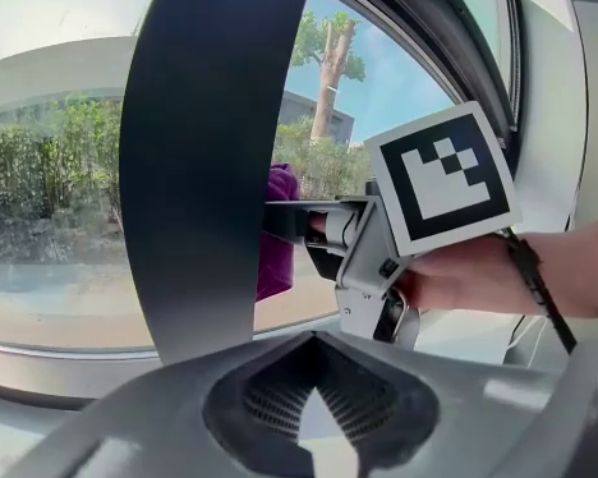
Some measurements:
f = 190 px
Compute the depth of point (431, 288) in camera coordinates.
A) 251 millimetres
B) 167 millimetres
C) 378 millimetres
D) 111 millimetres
D)
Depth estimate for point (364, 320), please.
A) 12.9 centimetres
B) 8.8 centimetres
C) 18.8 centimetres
A)
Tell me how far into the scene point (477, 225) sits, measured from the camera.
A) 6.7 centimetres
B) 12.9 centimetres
A)
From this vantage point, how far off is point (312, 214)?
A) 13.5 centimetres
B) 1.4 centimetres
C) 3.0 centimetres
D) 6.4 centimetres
A)
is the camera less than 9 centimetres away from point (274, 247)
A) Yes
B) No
B)
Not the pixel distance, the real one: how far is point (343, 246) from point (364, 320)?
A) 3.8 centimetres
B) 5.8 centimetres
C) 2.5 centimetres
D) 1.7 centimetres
B)
